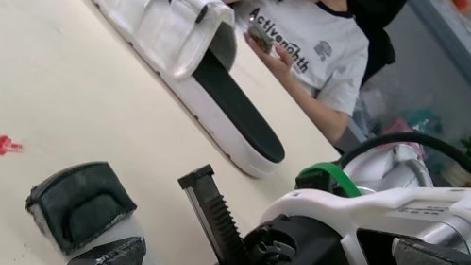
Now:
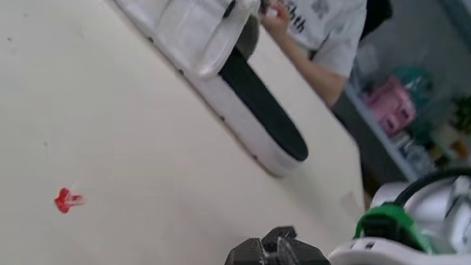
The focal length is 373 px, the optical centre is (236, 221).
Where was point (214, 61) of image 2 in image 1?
[188, 62]
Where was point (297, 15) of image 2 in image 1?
[301, 57]
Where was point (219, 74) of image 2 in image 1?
[193, 75]
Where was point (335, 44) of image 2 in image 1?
[338, 83]
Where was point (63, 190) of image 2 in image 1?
[3, 137]
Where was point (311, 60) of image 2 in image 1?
[314, 98]
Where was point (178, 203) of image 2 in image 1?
[130, 175]
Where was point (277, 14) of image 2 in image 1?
[281, 57]
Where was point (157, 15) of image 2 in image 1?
[136, 22]
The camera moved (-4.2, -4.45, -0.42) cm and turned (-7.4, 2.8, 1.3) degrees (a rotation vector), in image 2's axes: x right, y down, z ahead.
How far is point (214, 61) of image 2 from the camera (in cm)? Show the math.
In image 1: (188, 62)
Lens distortion: small
Without the rotation = (188, 62) rotated by (7.4, -2.8, -1.3) degrees = (161, 1)
Disparity in y = 1 - 61 = -60 px
Pixels from centre = 1 - 221 = -220 px
Depth = (focal length × move down - pixels from centre × move ahead) / disparity = (373 × (-4.45) - (-220) × (-0.42)) / (-60) = (-1659.85 - 92.4) / (-60) = -1752.25 / (-60) = 29.2 cm
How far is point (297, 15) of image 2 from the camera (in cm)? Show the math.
In image 1: (301, 57)
Lens distortion: small
Without the rotation = (301, 57) rotated by (7.4, -2.8, -1.3) degrees = (282, -4)
Disparity in y = -4 - 15 = -19 px
Pixels from centre = -4 - 221 = -225 px
Depth = (focal length × move down - pixels from centre × move ahead) / disparity = (373 × (-4.45) - (-225) × (-0.42)) / (-19) = (-1659.85 - 94.5) / (-19) = -1754.35 / (-19) = 92.3 cm
